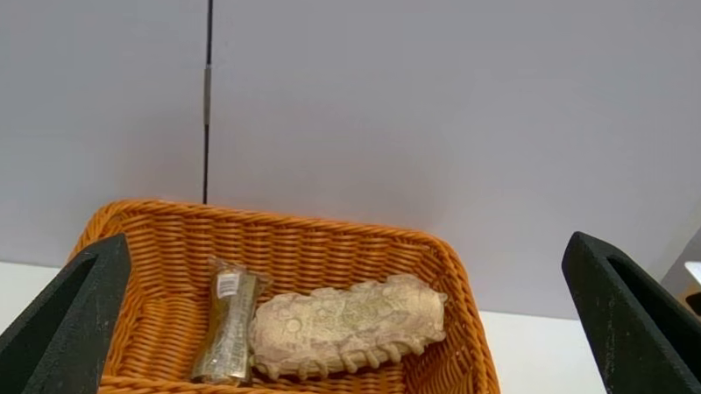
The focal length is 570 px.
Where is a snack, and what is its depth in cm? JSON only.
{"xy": [336, 330], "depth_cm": 42.3}
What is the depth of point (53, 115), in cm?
42.7
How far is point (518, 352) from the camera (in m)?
0.52
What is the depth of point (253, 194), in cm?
47.0
